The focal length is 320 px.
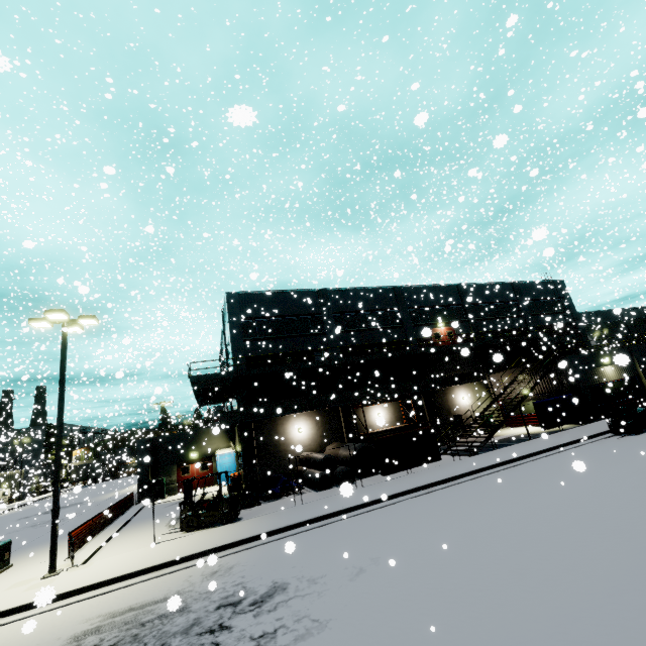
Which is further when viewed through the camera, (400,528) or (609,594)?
(400,528)

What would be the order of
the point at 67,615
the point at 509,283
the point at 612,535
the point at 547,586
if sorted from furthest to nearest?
the point at 509,283 → the point at 67,615 → the point at 612,535 → the point at 547,586

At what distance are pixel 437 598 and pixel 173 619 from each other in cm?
618

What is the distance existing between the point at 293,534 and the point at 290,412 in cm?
1190

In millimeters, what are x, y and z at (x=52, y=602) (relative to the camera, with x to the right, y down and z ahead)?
(-8203, 8479, 9812)

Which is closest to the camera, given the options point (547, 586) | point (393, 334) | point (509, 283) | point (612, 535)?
point (547, 586)

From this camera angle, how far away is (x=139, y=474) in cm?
2723

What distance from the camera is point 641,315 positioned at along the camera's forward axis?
234 ft

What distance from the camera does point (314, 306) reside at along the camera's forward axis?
28828 mm

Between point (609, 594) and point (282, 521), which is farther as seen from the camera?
point (282, 521)

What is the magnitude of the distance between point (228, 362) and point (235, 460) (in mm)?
9187

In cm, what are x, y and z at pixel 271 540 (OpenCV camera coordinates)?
(-189, 791, 1174)

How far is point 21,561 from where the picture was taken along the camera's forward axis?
14.6m

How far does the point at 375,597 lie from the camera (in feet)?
23.0

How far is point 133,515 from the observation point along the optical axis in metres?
21.1

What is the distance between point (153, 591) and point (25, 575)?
289 inches

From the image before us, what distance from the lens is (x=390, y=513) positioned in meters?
12.5

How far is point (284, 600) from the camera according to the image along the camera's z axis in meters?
7.61

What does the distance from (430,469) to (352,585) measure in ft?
37.1

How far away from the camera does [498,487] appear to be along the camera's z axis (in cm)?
1318

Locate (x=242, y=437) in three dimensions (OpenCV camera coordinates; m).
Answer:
(-5.78, 8.26, 23.28)

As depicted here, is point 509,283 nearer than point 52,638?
No

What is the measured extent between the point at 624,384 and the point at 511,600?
29254 millimetres
